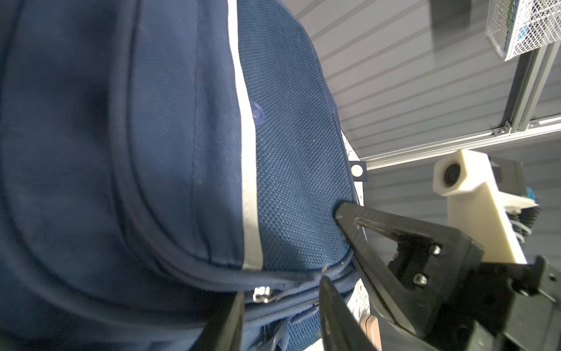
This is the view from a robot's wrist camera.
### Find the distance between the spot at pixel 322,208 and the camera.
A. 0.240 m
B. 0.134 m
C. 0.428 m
B.

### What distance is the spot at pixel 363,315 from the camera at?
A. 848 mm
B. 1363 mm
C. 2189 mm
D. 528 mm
D.

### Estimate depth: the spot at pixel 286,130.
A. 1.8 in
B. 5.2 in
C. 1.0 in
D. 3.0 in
B.

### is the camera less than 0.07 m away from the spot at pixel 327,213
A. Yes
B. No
B.

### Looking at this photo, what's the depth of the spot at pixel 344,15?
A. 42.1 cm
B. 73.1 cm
A.

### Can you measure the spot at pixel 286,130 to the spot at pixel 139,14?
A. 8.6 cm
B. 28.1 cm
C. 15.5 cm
A.

